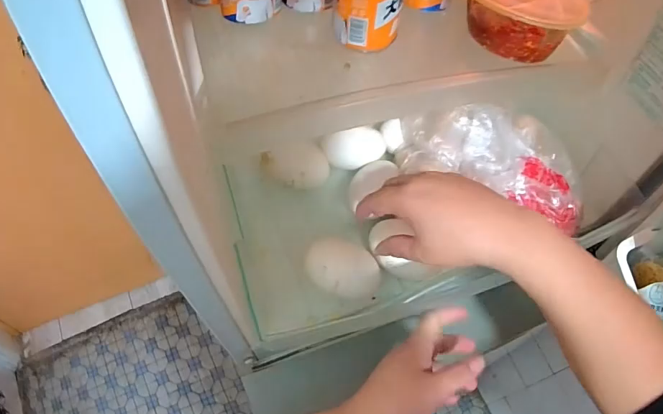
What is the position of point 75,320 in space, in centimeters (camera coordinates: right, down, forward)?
(-92.6, 36.4, 136.7)

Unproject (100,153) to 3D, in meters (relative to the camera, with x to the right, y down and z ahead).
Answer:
(-0.093, -0.025, 0.163)

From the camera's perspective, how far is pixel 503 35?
403 millimetres

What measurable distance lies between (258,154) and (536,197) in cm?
32.1

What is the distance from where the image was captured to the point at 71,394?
1.290 metres

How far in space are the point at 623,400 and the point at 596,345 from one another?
1.96 inches

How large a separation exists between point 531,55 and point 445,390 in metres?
0.343

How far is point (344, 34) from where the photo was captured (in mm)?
404

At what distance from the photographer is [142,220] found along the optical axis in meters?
0.209

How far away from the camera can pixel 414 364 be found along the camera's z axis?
1.033 ft

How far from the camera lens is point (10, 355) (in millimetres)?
1240

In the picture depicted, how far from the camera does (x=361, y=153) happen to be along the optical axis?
0.524 m

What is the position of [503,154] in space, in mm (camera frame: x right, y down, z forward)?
(194, -65, 481)

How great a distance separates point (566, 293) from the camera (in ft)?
0.868

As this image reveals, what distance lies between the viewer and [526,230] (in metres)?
0.283

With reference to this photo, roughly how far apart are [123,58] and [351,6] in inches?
11.12
